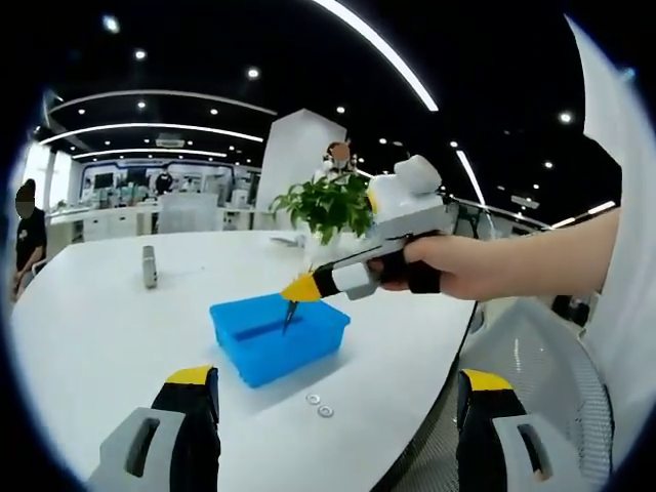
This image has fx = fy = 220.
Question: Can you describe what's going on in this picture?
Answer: In a bright, open office-like room with a black ceiling, a hand holds a gripper-like device whose tip points into a container on a white table. Two small rings lie on the tabletop, and leafy greenery stands further back. A few people are visible in the background, and parts of another gripper show at the bottom of the view.

Question: What distance is the spot at pixel (298, 401) from the camera at? Use a full sentence.
Answer: The spot at pixel (298, 401) appears at a camera distance of 20.3 centimeters.

Question: Depth ordering question: the spot at pixel (293, 201) in front of the spot at pixel (236, 427) relative to the camera?
Answer: no

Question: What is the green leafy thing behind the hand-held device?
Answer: It is a plant.

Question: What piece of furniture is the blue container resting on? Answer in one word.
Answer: Table

Question: Does the potted plant seen at (329, 204) lie farther from the camera than the spot at pixel (318, 290)?
Answer: yes

